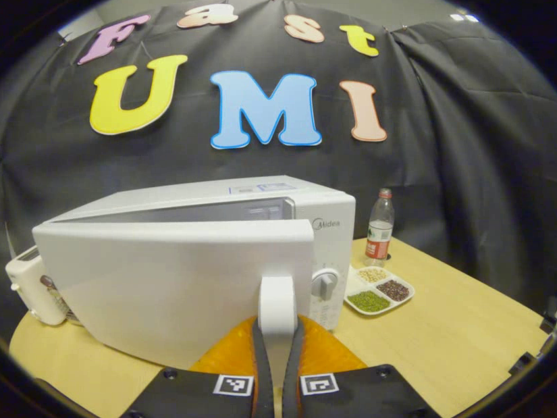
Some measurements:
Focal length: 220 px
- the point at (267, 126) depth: 0.65 m
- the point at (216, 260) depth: 0.13 m
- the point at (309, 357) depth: 0.08 m
